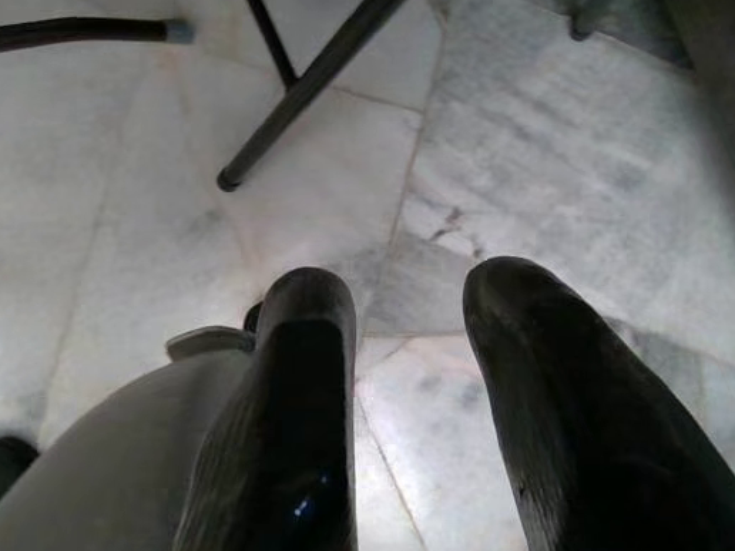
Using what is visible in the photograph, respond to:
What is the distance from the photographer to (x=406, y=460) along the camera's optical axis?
0.656m

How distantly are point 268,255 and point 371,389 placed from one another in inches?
7.51

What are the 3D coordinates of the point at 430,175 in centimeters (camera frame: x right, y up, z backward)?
(7.3, 11.4, -66.1)

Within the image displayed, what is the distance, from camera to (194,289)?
63.5 cm

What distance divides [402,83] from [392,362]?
0.319 meters

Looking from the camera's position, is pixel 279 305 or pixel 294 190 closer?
pixel 279 305

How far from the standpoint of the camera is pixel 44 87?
616 mm

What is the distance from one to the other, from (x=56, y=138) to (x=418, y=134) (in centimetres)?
40.3

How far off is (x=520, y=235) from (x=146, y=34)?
18.52 inches

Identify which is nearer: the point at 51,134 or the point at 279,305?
the point at 279,305

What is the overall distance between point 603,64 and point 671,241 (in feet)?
0.739

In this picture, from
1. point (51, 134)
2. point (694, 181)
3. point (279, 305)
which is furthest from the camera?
point (694, 181)

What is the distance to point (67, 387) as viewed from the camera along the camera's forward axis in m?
0.625

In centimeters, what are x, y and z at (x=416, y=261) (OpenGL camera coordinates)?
(5.6, 1.6, -65.8)

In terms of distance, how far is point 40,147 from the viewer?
2.022 ft

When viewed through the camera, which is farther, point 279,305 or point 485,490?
point 485,490

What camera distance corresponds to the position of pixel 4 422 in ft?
2.034

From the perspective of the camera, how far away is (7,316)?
0.618 meters

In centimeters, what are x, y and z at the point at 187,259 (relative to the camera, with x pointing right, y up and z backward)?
(-20.1, 1.7, -63.4)

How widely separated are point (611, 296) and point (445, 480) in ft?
0.958

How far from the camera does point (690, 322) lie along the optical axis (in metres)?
0.696

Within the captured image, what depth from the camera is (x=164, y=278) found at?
633 mm

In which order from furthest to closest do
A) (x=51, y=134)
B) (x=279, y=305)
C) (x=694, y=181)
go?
1. (x=694, y=181)
2. (x=51, y=134)
3. (x=279, y=305)
